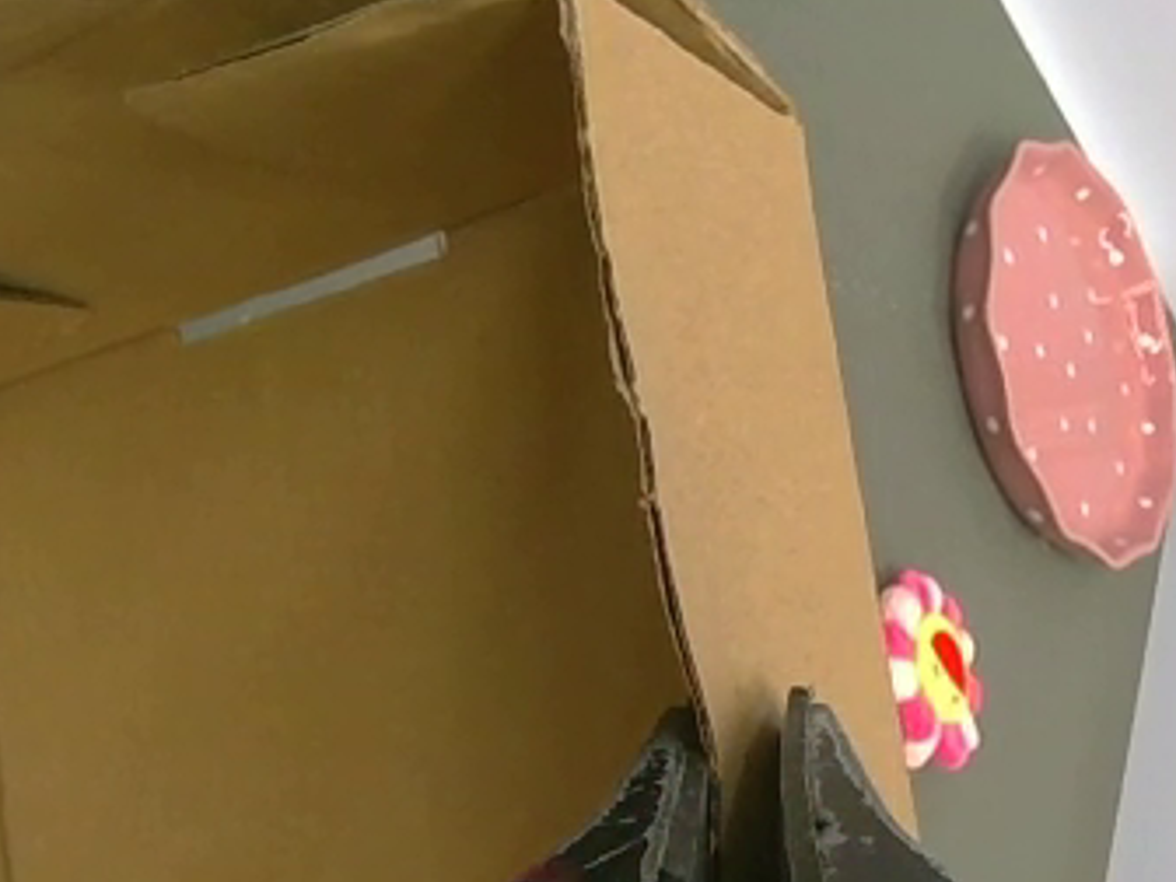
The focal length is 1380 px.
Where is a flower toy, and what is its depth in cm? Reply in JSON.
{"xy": [925, 624], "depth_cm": 49.2}
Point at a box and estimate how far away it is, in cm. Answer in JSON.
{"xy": [257, 390], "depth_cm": 21.2}
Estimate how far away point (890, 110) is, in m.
0.56
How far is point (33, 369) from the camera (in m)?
0.23
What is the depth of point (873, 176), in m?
0.54
